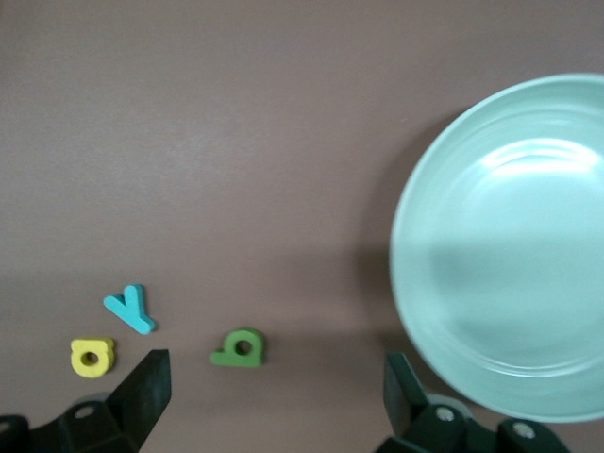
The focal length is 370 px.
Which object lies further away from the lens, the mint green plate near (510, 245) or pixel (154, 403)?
The mint green plate near (510, 245).
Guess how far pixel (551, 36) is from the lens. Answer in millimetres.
Approximately 224 millimetres.
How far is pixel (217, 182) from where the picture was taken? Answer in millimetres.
Approximately 234 millimetres.
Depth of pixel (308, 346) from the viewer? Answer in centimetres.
Approximately 23.9 centimetres.
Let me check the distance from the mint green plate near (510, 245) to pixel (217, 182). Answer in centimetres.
Approximately 18.8 centimetres.
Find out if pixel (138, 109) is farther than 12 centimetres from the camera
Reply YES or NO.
YES.
